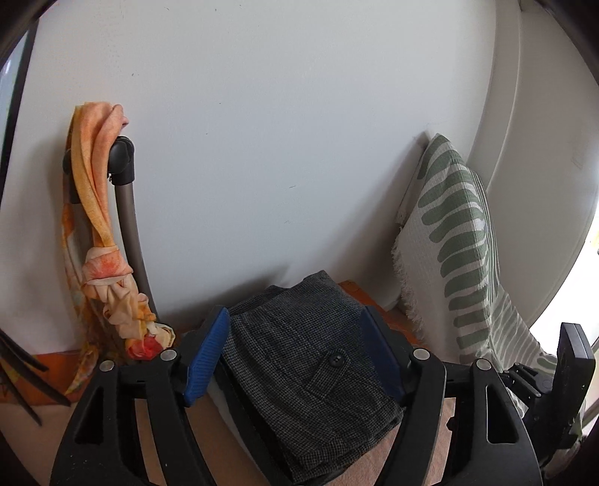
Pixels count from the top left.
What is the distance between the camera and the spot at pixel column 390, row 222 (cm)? 53.7 centimetres.
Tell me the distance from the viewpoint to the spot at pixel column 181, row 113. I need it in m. 0.166 metres.
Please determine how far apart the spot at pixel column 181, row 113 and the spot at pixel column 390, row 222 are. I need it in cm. 50.6 centimetres.
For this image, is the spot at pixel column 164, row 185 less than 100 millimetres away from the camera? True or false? False.
